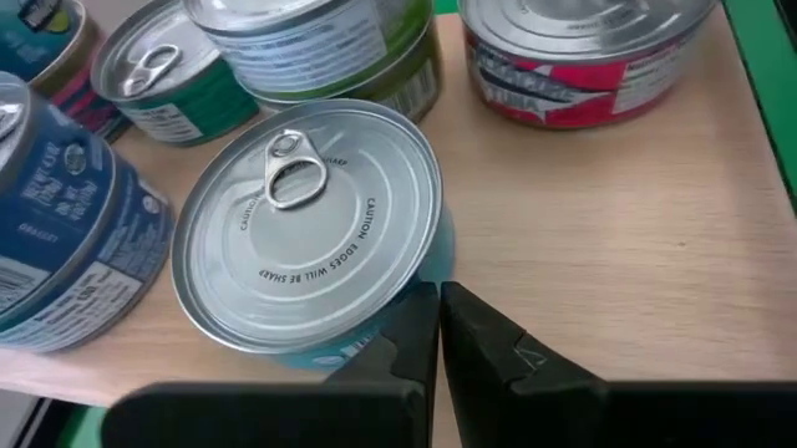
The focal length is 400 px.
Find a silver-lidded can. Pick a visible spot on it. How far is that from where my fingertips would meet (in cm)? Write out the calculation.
Where the fingertips would meet: pixel (439, 298), depth ≈ 11.0 cm
Silver-lidded can: pixel (306, 233), depth ≈ 11.5 cm
Forward = object depth − fingertip depth = 11.5 − 11.0 = 0.5 cm
Right of the fingertips ≈ -3.7 cm
Down from the fingertips ≈ -1.8 cm
Distance = √(forward² + right² + down²) = √(0.5² + (-3.7)² + (-1.8)²) = 4.1 cm
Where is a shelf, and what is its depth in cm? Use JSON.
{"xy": [598, 249], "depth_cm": 12.6}
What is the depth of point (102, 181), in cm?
14.0
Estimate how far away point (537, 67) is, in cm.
13.0
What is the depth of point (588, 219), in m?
0.13
